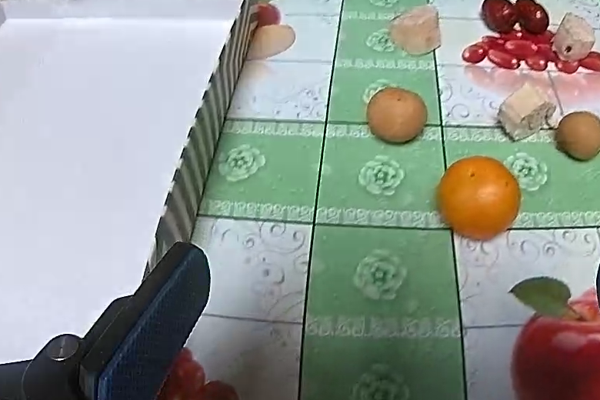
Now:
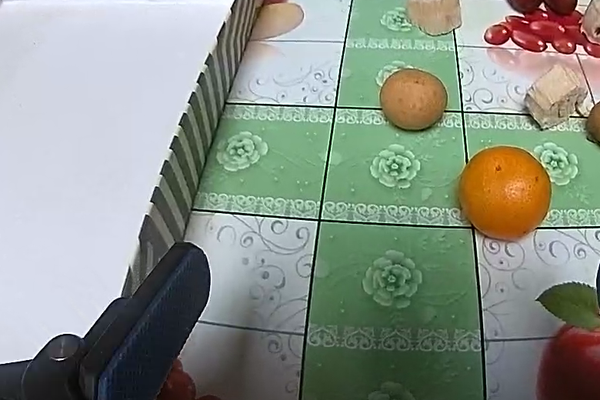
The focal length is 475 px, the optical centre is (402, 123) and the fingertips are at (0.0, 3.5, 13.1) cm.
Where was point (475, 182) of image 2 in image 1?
[453, 188]
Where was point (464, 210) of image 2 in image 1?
[443, 214]
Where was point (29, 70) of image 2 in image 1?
[37, 86]
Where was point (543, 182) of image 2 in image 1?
[513, 188]
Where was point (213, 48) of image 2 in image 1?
[215, 69]
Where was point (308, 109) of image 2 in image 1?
[301, 124]
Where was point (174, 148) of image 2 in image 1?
[184, 159]
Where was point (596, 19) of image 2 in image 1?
[566, 38]
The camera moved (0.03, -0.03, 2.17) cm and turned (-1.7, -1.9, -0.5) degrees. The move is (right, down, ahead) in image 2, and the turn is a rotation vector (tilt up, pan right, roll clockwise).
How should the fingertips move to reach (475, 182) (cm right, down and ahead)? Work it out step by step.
In image 1: (453, 188)
Lens distortion: small
With the camera's turn undone = (453, 188) rotated by (1.7, 1.9, 0.5) degrees = (468, 174)
Shift in y = 174 - 182 = -8 px, too small to triangulate
Estimated depth ~ 16.1 cm
Right of the camera = (x - centre x) * depth / focal length = (475 - 402) * 16.1 / 475 = 2.5 cm
Down from the camera = (y - centre y) * depth / focal length = (182 - 123) * 16.1 / 475 = 2.0 cm
From the fingertips = (right, down, depth) - fingertips = (2.5, 2.0, 16.1) - (0.0, 3.5, 13.1) = (2.5, -1.5, 3.0) cm
If I closed now, would that point be between the fingertips? no
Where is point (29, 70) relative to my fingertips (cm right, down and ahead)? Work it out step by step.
In image 1: (37, 86)
Lens distortion: too large to triangulate
Estimated depth ~ 21.3 cm
Right of the camera ~ -21.8 cm
Down from the camera ~ -3.1 cm
From the fingertips = (right, down, depth) - fingertips = (-21.8, -3.1, 21.3) - (0.0, 3.5, 13.1) = (-21.8, -6.6, 8.2) cm
If I closed now, would that point be between the fingertips? no
